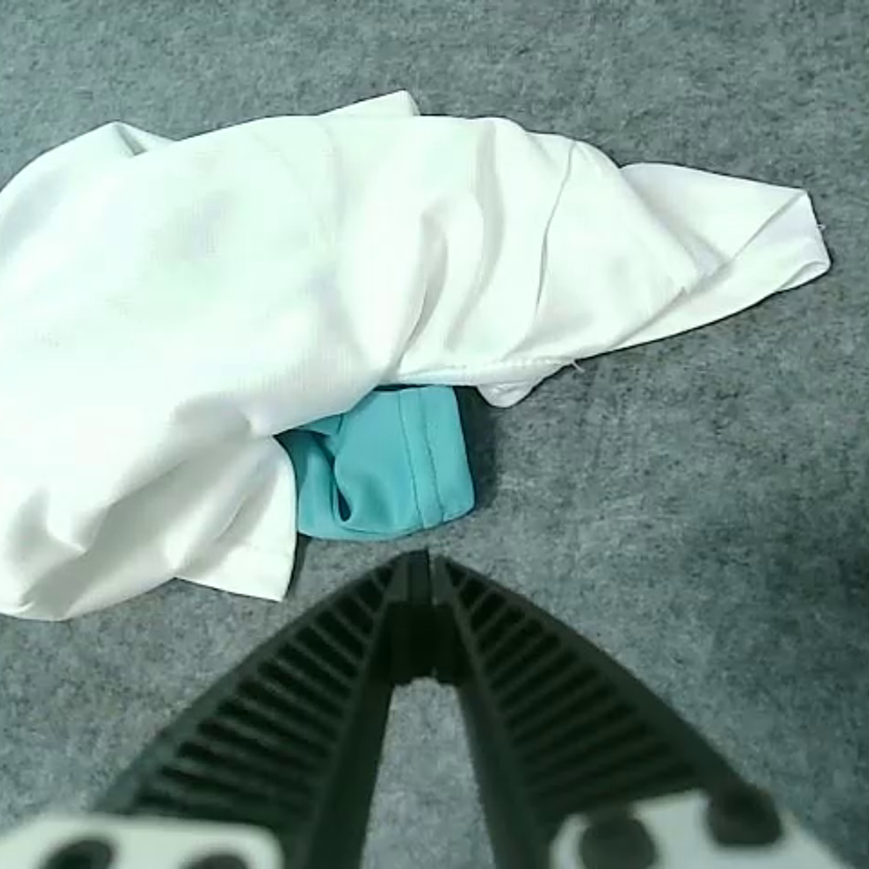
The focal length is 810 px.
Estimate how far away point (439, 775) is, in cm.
23.8
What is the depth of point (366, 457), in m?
0.26
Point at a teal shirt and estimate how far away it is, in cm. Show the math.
Location: (388, 462)
Endpoints: (363, 399), (394, 537)
Apparent size = √((394 − 363)² + (537 − 399)²) = 141 px
True size ≈ 4.4 cm
Distance from the camera = focal length × true size / apparent size = 810 × 4.4 / 141 = 25.3 cm
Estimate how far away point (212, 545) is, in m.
0.26
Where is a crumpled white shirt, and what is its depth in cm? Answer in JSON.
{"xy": [230, 308], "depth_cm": 24.4}
